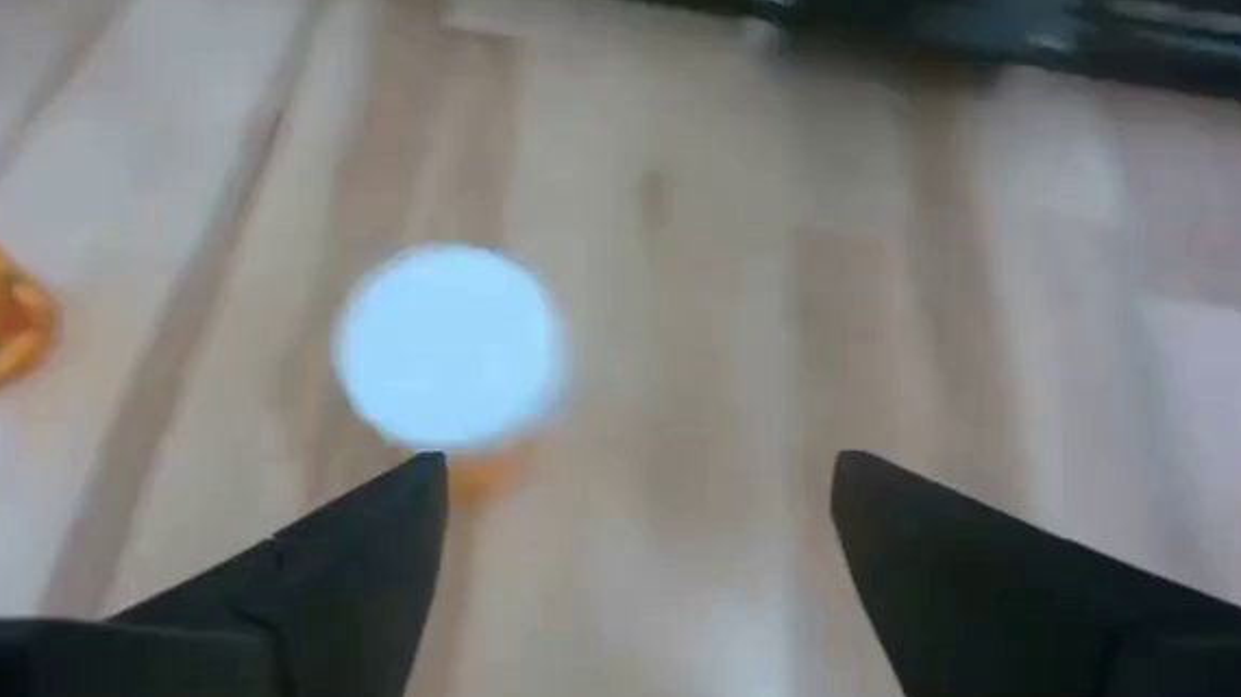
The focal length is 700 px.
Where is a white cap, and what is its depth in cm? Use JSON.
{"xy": [449, 362], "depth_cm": 14.2}
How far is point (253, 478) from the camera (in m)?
0.20
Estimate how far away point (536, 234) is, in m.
0.24
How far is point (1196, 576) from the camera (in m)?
0.21
